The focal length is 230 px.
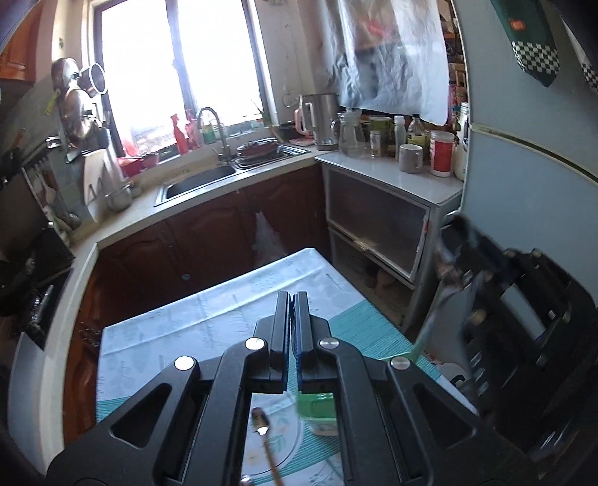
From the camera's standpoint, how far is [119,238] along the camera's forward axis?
72.8 centimetres

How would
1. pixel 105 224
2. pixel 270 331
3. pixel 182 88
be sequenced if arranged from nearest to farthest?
1. pixel 270 331
2. pixel 105 224
3. pixel 182 88

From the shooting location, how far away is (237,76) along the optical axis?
1206 mm

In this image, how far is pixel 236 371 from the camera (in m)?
0.060

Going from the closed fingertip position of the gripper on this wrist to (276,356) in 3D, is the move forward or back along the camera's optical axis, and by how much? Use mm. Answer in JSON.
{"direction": "back", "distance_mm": 58}

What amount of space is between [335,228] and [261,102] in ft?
3.248

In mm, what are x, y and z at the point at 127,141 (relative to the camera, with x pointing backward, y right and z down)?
(-1065, -1051, -593)

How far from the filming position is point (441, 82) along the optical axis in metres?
0.511

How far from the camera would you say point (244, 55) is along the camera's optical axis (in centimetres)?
114.8

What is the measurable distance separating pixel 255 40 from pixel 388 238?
1461 millimetres

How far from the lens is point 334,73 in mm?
1015

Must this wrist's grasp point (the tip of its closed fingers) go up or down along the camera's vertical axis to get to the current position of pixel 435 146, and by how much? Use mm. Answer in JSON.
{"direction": "up", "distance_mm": 323}

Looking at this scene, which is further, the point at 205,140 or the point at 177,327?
the point at 205,140

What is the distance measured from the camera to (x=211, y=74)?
44.45 inches

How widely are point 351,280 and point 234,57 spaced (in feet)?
5.195

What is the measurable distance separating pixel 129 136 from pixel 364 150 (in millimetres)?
1370

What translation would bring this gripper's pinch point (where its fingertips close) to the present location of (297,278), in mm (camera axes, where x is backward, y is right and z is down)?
(-406, 9, 67)

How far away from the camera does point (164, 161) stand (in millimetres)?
1148

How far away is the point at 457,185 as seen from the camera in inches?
22.94

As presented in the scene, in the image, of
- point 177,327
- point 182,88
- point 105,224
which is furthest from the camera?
point 182,88

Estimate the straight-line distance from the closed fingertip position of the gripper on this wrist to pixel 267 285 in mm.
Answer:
415

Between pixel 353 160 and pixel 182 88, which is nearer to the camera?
pixel 353 160

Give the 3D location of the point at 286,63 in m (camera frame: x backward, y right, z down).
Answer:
(-1.143, -0.050, -1.082)

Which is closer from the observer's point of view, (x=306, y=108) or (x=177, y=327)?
(x=177, y=327)

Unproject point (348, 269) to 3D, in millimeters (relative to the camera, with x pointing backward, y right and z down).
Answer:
(-1187, 292, 184)

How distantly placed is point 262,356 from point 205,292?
52.4 centimetres

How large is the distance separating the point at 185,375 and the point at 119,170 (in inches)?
56.12
